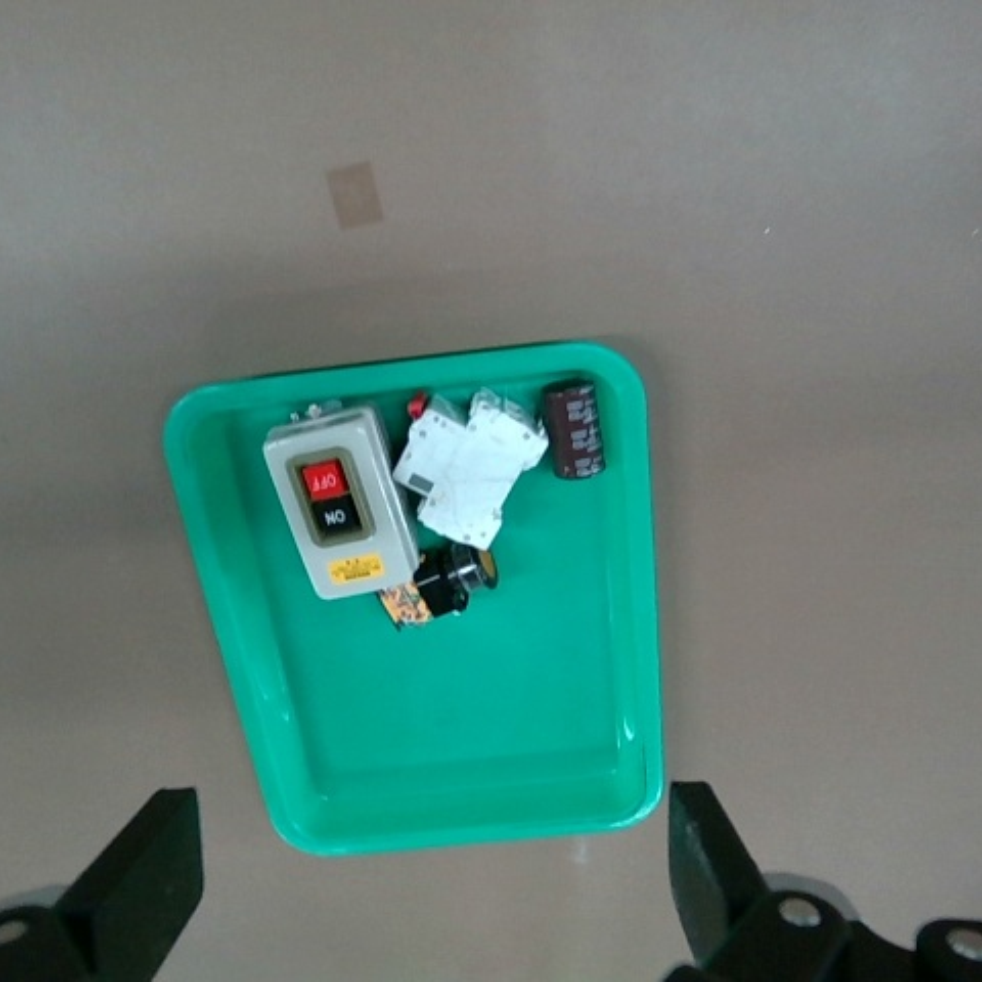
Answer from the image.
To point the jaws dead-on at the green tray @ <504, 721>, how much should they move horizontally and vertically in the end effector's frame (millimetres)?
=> Right by 20 millimetres, down by 119 millimetres
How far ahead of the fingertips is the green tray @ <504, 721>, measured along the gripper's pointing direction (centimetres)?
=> Roughly 36.0 centimetres
